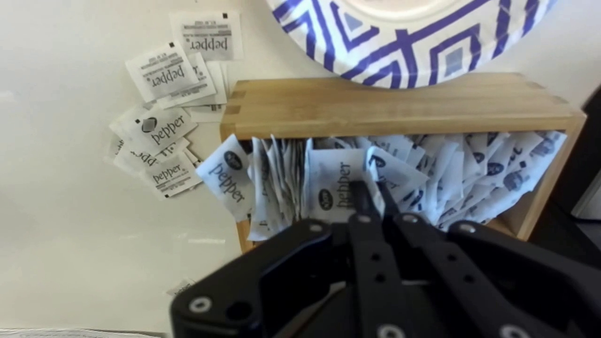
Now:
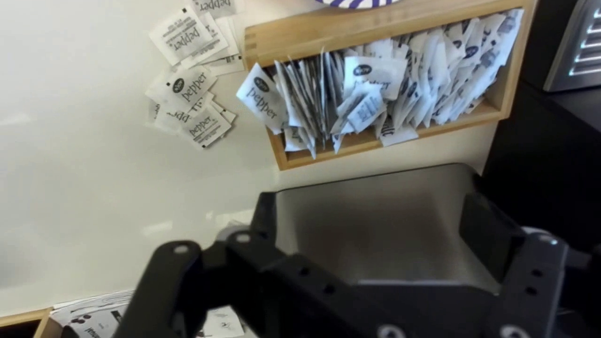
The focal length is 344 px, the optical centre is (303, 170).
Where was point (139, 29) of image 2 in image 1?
[114, 55]
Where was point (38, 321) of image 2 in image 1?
out of view
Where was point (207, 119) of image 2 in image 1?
[176, 167]
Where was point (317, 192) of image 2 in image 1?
hidden
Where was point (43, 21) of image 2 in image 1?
[0, 24]
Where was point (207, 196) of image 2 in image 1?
[163, 248]
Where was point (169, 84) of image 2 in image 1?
[138, 122]
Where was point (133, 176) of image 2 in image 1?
[79, 210]
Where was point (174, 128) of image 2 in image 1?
[136, 170]
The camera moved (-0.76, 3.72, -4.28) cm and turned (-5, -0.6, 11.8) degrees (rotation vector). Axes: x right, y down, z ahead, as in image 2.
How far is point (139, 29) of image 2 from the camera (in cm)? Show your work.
Match in image 1: (114, 55)
Lens distortion: small
With the camera's turn undone = (114, 55) rotated by (5, 0.6, -11.8) degrees = (90, 64)
Disparity in x = 90 - 139 = -49 px
Pixels from centre = 90 - 303 = -213 px
Depth = (focal length * move right - pixels from centre * move ahead) / disparity = (344 * (-0.76) - (-213) * (-4.28)) / (-49) = (-261.44 - 911.64) / (-49) = -1173.08 / (-49) = 23.9 cm
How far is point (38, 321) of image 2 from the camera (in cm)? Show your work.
Match in image 1: out of view, so can't triangulate
Depth: about 41.0 cm
